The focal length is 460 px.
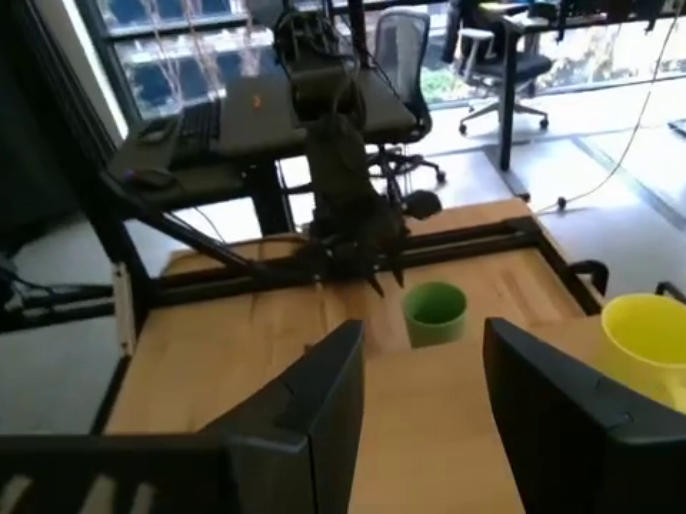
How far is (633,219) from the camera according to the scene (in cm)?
239.1

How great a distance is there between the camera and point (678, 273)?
6.561ft

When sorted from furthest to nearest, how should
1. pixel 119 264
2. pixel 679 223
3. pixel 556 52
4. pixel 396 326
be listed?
pixel 556 52 > pixel 679 223 > pixel 119 264 > pixel 396 326

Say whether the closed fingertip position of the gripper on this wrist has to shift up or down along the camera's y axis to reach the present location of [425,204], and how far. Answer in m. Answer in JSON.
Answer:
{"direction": "up", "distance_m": 0.083}

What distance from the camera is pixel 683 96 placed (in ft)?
11.589

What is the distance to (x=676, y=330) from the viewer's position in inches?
15.25

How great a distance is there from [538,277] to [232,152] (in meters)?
0.735

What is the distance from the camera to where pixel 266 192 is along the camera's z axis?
116.1cm

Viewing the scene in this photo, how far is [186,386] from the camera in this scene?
2.350 feet

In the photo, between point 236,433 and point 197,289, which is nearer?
point 236,433

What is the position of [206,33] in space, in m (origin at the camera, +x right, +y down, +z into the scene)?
(-1.038, -1.720, 3.650)

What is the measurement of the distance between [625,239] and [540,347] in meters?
2.607

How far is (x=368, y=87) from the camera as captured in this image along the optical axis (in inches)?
53.15

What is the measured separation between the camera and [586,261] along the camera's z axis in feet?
2.496

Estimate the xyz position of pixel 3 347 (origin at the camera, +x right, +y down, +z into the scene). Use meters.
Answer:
(-1.458, 0.392, 2.127)

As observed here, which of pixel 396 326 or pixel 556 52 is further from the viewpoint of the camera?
pixel 556 52

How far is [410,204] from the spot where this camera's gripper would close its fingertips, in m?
0.459

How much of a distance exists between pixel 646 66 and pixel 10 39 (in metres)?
4.317

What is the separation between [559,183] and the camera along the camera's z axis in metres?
2.809

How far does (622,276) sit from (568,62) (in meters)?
2.300

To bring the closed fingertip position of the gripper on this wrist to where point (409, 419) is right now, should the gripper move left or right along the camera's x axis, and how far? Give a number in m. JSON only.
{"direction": "right", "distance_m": 0.044}

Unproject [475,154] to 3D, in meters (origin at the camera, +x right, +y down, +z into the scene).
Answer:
(0.959, -0.739, 3.267)

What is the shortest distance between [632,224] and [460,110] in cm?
192.1

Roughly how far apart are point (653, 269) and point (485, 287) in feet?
5.769

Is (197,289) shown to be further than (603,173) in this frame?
No

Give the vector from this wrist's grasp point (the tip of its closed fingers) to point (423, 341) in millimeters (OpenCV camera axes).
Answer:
(86, 93, 492)

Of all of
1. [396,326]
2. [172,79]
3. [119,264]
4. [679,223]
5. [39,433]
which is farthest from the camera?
[172,79]
